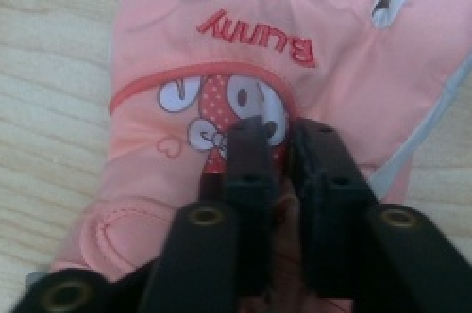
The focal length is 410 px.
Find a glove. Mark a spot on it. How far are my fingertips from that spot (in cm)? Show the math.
Where the fingertips would meet: at (269, 159), depth ≈ 11.2 cm
Glove: at (274, 27), depth ≈ 11.0 cm
Ahead = object depth − fingertip depth = 11.0 − 11.2 = -0.2 cm
Right of the fingertips ≈ 0.1 cm
Down from the fingertips ≈ -3.5 cm
Straight-line distance = √(ahead² + right² + down²) = √((-0.2)² + 0.1² + (-3.5)²) = 3.5 cm
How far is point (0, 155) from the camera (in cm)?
13.4
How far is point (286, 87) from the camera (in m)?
0.108
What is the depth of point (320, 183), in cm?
7.9
